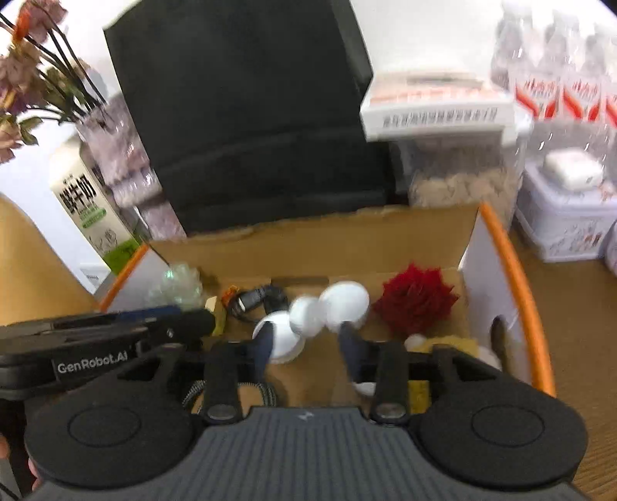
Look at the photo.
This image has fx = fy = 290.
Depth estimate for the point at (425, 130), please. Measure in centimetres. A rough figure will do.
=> 15
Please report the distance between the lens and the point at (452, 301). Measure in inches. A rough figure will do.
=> 7
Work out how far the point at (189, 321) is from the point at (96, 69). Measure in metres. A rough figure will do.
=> 0.33
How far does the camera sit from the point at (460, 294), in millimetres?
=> 197
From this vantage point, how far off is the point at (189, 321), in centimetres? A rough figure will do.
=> 16
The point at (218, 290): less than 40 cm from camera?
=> yes
